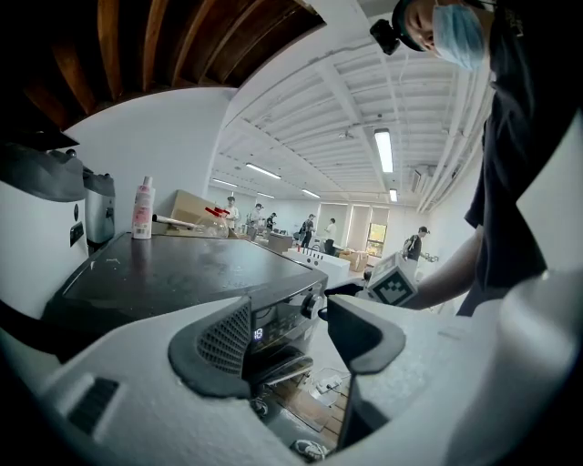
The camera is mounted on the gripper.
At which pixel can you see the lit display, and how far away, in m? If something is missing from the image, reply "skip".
(260,334), 0.201 m
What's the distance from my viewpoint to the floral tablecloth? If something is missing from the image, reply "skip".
skip
